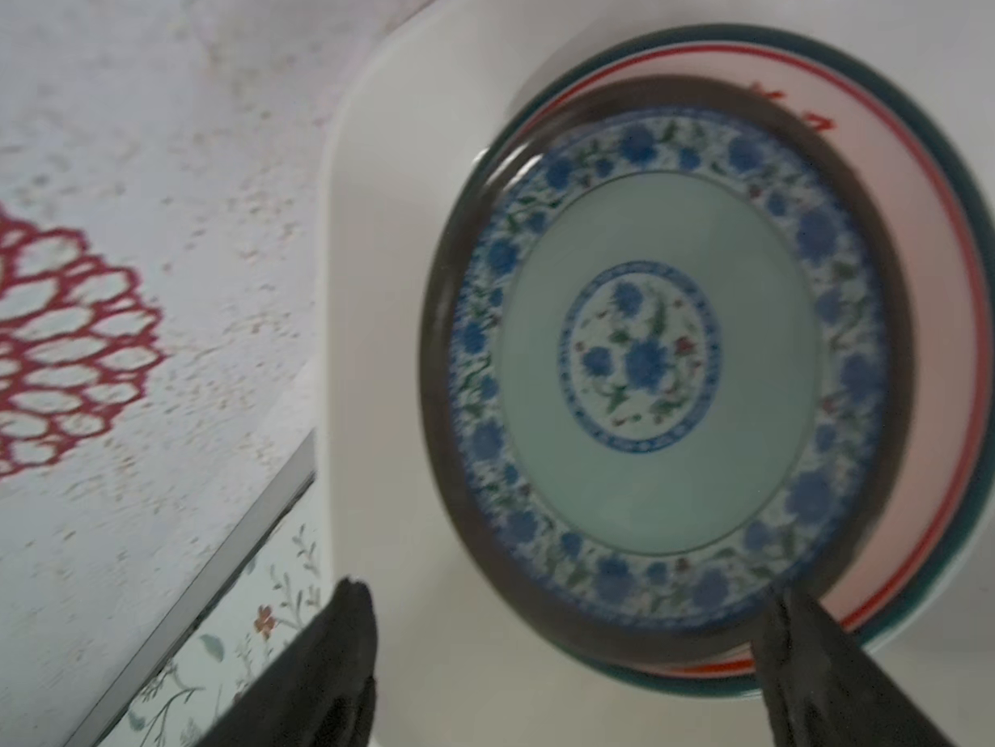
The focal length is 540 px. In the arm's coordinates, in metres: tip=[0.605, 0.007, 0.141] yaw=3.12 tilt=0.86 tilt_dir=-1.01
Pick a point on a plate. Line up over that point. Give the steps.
Plate: at (670, 356)
Going straight down, the gripper lands at: (693, 553)
Gap right in the image ≈ -0.005 m
Gap up in the image ≈ 0.050 m
Image right, in the arm's axes = (cos(yaw), sin(yaw)) = (cos(3.12), sin(3.12)) = (-1.000, 0.022)
Image up, in the arm's axes = (-sin(yaw), cos(yaw)) = (-0.022, -1.000)
Move = gap right × image right + gap up × image up = -0.005 × (-1.000, 0.022) + 0.050 × (-0.022, -1.000) = (0.004, -0.050) m
Goal = tip + move = (0.605, 0.007) + (0.004, -0.050) = (0.609, -0.043) m
Length of the move = √(0.004² + (-0.050)²) = 0.050 m
Lined up already (within 0.02 m)? 0.050 ≥ 0.02, so no
